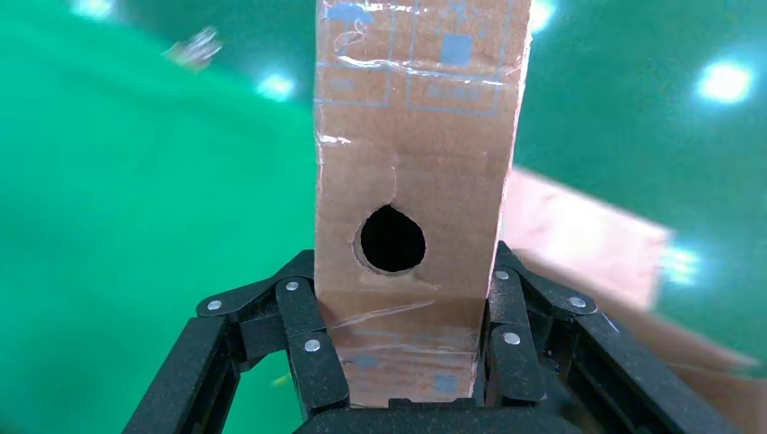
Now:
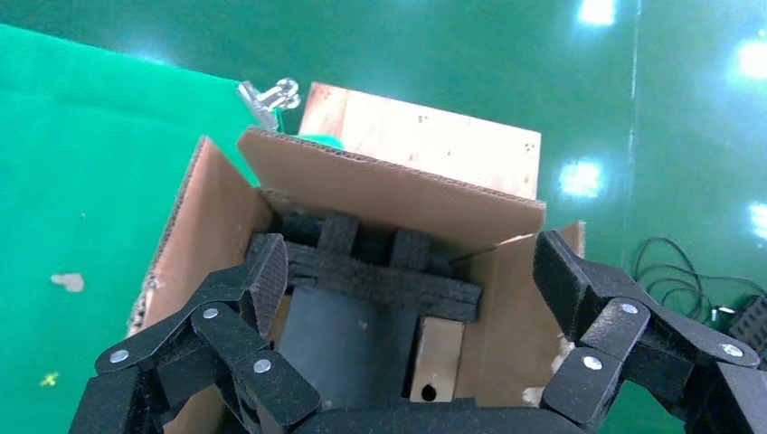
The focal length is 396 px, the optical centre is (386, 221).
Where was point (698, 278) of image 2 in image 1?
out of view
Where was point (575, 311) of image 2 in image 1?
on the gripper
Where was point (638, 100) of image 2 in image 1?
out of view
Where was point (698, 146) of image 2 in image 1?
out of view
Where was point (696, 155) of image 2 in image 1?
out of view
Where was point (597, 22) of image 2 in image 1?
out of view
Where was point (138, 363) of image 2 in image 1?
on the gripper
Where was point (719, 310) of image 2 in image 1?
out of view
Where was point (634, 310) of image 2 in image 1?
on the gripper
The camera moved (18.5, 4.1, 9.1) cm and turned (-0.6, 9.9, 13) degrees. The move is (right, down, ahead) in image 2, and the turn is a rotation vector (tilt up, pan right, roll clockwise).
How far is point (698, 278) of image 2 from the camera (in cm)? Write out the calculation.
In image 1: out of view, so can't triangulate
Estimated depth ~ 53.1 cm
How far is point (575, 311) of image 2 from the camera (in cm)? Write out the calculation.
In image 1: it moves with the camera, so can't triangulate
Estimated depth ~ 11.7 cm
